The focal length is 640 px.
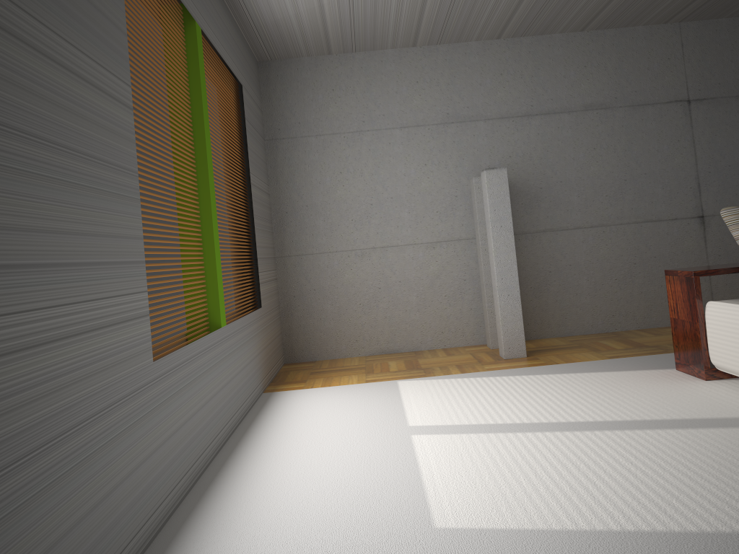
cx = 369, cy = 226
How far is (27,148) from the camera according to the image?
5.92ft

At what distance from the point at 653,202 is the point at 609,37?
1782mm

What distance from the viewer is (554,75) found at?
21.9ft

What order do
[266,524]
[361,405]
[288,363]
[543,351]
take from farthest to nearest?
[288,363], [543,351], [361,405], [266,524]

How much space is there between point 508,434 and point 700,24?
536 centimetres

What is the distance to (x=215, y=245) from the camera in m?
3.98

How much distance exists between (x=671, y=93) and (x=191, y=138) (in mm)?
5123

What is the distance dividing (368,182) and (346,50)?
4.51 feet

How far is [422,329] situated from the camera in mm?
6537

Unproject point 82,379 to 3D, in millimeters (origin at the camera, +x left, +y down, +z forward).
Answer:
(905, 483, 2012)

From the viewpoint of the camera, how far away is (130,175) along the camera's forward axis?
2.61 metres

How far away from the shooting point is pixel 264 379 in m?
5.26

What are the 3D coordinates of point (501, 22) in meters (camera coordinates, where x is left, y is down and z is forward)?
(-1.28, -1.97, 6.19)

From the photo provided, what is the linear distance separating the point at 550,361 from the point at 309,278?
253cm

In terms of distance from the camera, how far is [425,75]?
6655 millimetres

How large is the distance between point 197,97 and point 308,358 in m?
3.35

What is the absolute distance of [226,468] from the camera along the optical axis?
329 centimetres

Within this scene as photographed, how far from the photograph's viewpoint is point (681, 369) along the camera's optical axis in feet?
14.6

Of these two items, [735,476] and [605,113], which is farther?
[605,113]

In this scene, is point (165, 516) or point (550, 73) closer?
point (165, 516)

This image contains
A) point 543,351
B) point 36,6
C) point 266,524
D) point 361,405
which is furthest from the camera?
point 543,351

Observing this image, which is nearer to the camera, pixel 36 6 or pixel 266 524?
pixel 36 6

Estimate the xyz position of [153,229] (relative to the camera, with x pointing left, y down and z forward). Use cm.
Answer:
(103, 1, 305)
